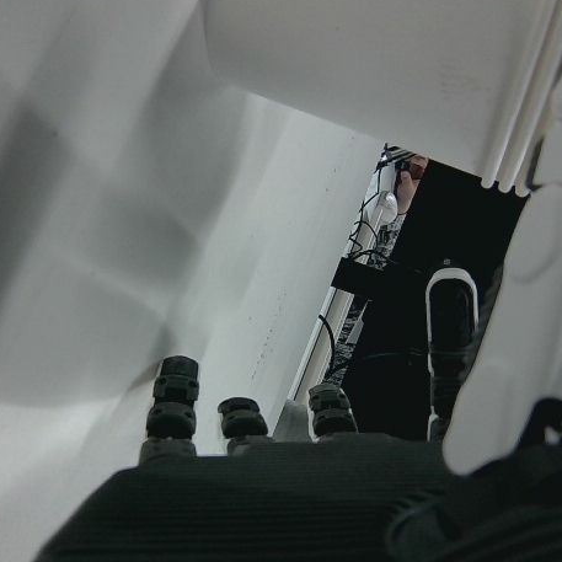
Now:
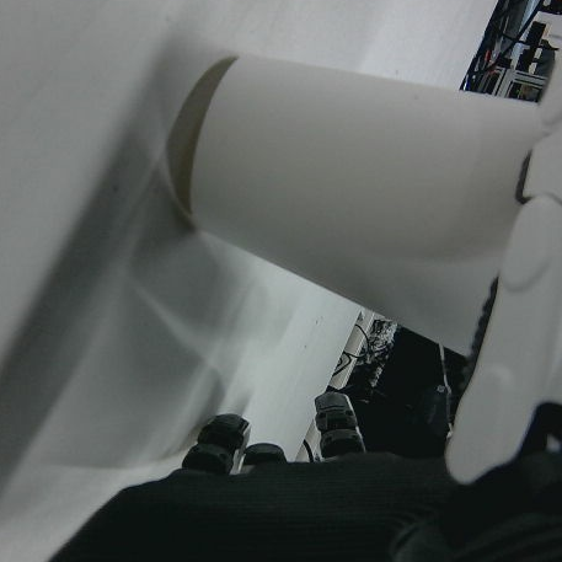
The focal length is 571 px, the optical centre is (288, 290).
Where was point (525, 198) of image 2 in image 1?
on the gripper
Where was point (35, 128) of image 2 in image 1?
out of view
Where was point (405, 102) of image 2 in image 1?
out of view
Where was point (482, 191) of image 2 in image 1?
out of view
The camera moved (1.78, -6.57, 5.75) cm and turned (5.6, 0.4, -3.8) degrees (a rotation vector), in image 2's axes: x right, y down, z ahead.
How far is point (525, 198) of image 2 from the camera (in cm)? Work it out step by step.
In image 1: it moves with the camera, so can't triangulate
Depth ≈ 8.6 cm
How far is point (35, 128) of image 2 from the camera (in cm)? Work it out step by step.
In image 1: out of view, so can't triangulate
Depth ≈ 10.6 cm
